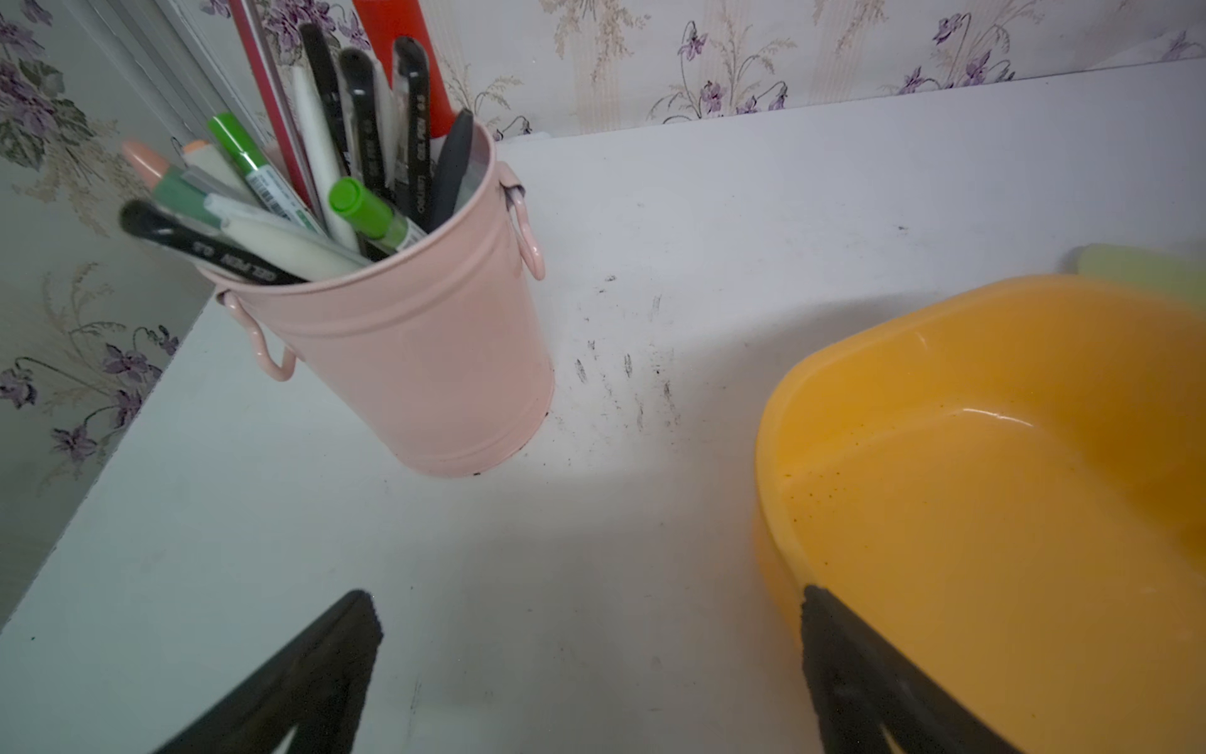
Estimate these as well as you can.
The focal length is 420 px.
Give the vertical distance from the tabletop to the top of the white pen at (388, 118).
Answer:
roughly 13.8cm
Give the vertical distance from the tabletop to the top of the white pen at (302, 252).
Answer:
roughly 13.6cm
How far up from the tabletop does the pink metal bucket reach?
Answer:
roughly 11.2cm
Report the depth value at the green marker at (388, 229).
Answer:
roughly 10.5cm
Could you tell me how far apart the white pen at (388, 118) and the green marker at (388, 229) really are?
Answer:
roughly 4.5cm
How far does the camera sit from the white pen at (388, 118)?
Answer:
roughly 12.6cm
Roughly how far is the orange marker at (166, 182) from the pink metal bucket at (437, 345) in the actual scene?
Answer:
roughly 7.5cm
